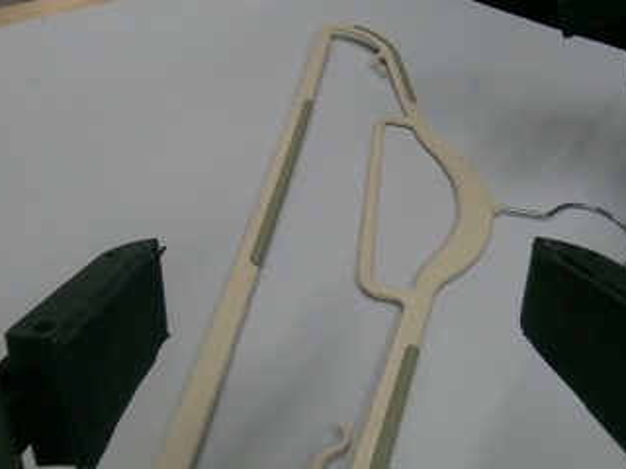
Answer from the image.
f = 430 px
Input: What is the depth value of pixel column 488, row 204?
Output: 244 mm.
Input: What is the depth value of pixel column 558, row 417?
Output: 167 mm.
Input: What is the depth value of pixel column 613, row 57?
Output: 411 mm.
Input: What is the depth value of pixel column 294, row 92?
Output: 312 mm.
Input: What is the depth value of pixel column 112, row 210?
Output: 215 mm.
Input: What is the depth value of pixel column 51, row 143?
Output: 245 mm.
